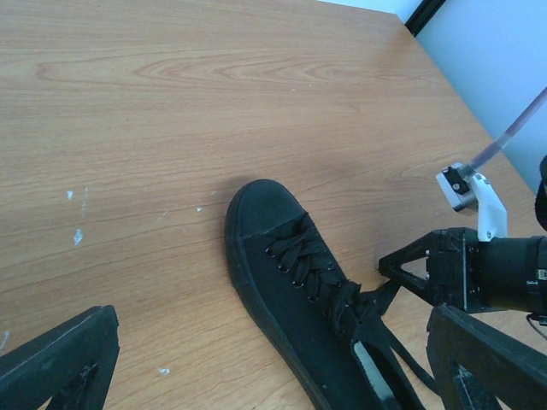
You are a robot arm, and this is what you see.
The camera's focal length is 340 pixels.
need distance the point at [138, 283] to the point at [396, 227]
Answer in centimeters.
Around 29.3 cm, point to point.
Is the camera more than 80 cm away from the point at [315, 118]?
No.
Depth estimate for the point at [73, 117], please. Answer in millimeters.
About 309 mm.
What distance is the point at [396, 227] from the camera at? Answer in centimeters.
About 40.1 cm.
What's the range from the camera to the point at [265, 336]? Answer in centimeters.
Depth: 27.8 cm.
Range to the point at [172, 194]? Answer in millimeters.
Around 309 mm.
